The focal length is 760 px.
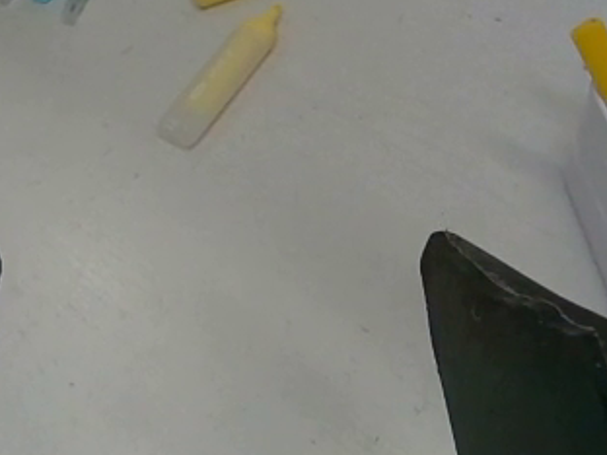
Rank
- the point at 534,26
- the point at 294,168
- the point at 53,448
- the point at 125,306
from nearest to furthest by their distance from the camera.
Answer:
the point at 53,448 < the point at 125,306 < the point at 294,168 < the point at 534,26

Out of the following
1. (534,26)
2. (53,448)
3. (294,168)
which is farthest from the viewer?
(534,26)

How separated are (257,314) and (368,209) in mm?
73

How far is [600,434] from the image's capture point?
84 millimetres

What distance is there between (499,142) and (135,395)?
0.687ft

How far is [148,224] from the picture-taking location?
0.377m

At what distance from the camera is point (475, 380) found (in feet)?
0.409

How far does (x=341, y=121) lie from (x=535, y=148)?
0.096 meters

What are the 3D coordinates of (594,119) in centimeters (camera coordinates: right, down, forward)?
(11.5, -4.3, 31.0)

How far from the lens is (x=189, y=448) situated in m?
0.324

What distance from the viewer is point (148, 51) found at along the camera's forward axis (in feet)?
1.420

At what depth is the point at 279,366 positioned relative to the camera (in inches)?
13.27

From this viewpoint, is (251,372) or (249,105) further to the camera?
(249,105)

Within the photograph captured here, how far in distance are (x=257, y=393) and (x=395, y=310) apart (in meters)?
0.070

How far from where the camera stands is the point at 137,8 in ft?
1.478

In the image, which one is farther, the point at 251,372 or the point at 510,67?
the point at 510,67

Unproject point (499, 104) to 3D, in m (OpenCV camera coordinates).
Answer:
(0.098, -0.063, 0.391)

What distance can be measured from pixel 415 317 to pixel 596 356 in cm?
25.3

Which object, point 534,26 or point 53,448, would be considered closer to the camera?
point 53,448

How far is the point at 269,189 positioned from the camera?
38.0cm

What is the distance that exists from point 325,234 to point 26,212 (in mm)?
157

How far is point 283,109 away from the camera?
40.3cm

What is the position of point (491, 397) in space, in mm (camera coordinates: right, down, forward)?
(28, 25, 118)
